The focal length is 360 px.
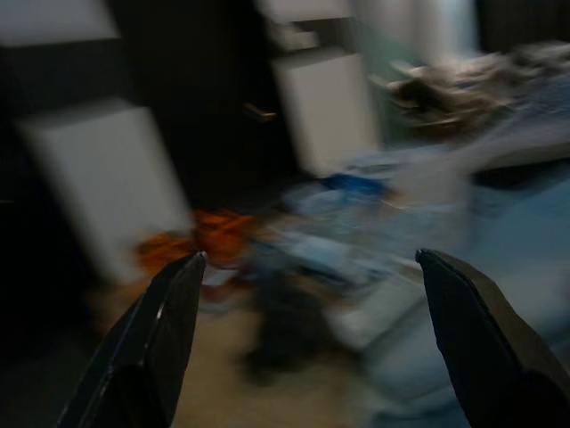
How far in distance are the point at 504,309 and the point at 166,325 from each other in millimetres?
72

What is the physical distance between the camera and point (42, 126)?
0.872m

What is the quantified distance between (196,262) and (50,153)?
939 millimetres

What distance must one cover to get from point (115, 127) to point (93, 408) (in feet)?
3.116

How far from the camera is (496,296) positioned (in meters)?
0.080

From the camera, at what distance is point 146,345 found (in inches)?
2.73

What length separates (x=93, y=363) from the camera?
0.225 ft

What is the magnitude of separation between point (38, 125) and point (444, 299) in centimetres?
103.1

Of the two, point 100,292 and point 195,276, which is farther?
point 100,292

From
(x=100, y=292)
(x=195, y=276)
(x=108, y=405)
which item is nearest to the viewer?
(x=108, y=405)

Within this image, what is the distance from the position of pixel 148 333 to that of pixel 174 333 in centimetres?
1.2

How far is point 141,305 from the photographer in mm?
79

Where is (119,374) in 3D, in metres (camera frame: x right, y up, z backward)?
(-0.030, -0.030, -0.065)

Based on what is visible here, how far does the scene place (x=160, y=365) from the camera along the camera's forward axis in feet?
0.242

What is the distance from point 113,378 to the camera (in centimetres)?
6.5

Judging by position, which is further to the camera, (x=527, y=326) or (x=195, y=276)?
(x=195, y=276)

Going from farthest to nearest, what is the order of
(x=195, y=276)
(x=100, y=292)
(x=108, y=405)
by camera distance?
(x=100, y=292)
(x=195, y=276)
(x=108, y=405)

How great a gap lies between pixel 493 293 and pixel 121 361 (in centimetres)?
7.8

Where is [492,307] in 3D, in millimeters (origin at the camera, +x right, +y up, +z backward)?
(44, -20, -77)

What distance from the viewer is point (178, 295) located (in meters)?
0.087

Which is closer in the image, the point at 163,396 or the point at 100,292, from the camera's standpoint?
the point at 163,396

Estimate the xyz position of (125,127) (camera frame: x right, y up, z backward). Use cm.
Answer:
(-39.9, 20.6, -89.5)

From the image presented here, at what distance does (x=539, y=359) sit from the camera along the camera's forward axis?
68 mm
